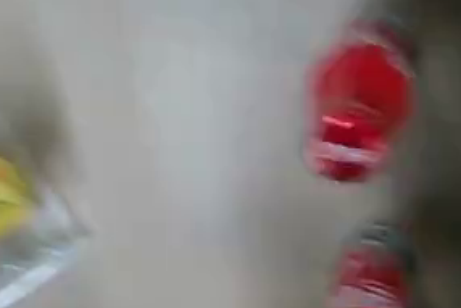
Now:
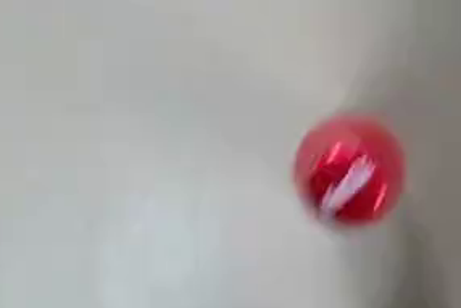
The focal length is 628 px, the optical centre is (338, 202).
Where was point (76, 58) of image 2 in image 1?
out of view
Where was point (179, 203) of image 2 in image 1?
out of view
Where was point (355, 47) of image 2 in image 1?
out of view
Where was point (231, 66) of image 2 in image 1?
out of view
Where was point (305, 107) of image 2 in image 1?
out of view
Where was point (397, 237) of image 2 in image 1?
out of view
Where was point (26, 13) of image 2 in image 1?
out of view
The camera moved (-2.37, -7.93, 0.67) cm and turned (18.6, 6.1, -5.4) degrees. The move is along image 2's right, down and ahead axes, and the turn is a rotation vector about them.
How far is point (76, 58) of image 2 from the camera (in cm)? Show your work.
Match in image 1: out of view, so can't triangulate
Estimated depth ≈ 38.8 cm
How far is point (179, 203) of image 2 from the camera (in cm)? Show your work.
Match in image 1: out of view, so can't triangulate
Estimated depth ≈ 39.6 cm
